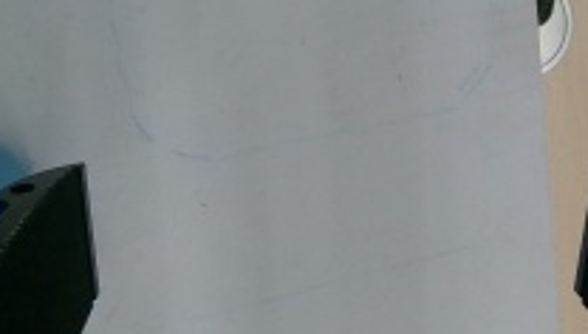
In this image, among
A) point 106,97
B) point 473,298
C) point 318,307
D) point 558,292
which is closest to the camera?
point 106,97

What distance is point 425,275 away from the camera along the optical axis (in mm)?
315

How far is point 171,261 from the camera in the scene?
0.279 metres

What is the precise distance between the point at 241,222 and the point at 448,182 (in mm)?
106

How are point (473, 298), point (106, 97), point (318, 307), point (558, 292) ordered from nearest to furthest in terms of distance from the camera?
point (106, 97), point (318, 307), point (473, 298), point (558, 292)

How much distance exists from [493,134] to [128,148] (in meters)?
0.179

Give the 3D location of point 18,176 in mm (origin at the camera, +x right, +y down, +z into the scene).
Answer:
(-110, 4, 241)

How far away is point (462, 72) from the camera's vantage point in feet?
0.998

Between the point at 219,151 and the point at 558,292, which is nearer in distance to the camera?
the point at 219,151

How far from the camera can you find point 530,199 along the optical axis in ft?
1.067

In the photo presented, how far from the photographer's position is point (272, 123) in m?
0.282

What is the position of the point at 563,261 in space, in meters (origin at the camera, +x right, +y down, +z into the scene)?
(0.151, 0.053, 0.351)

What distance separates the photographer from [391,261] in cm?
30.9

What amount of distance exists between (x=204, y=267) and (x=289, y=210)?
47 mm

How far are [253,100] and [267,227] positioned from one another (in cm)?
6.0

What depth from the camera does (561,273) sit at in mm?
350

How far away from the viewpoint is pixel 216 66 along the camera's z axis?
0.272 metres

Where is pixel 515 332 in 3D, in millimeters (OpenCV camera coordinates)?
(119, 89, 335)

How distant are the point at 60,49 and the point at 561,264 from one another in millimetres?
285

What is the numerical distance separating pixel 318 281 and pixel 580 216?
0.162 m

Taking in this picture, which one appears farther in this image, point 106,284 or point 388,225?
point 388,225

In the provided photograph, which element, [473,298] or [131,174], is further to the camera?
[473,298]

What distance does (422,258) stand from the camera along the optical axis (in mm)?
313
